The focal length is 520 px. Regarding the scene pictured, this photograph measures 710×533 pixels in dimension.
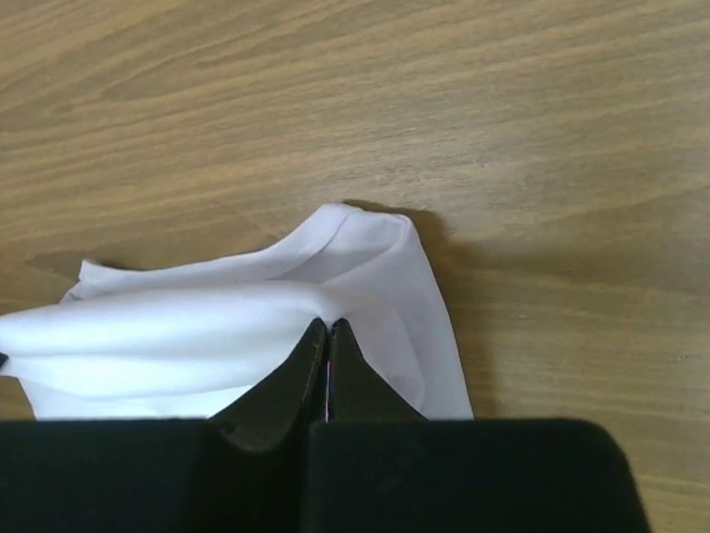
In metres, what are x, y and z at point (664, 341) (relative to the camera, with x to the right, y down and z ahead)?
(0.105, 0.025, 0.174)

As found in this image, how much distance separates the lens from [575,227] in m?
0.180

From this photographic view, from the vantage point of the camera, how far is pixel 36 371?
10.26 inches

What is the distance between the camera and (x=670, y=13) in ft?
0.509

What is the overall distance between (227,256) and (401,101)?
0.116m

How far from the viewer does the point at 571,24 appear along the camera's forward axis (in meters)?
0.168

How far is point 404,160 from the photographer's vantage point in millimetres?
205

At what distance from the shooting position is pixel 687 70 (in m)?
0.156

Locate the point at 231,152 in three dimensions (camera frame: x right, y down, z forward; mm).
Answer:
(-59, -54, 244)

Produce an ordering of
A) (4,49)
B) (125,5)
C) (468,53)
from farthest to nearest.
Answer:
(4,49) > (125,5) > (468,53)

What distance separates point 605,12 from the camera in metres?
0.163

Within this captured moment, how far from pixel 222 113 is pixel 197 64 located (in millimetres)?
27

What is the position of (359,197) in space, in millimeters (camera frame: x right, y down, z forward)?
(2, -29, 217)

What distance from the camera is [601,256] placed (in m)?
0.178

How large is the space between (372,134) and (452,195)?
42 mm

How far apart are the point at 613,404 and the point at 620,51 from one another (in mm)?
121

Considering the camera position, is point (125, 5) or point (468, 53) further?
point (125, 5)

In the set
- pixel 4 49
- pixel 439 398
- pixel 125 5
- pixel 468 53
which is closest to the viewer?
pixel 468 53

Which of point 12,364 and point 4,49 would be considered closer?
point 12,364

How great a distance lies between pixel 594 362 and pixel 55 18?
32.3 cm

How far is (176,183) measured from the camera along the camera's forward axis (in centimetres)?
26.5

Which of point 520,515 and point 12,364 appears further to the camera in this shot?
point 12,364

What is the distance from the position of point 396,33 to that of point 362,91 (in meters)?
0.025
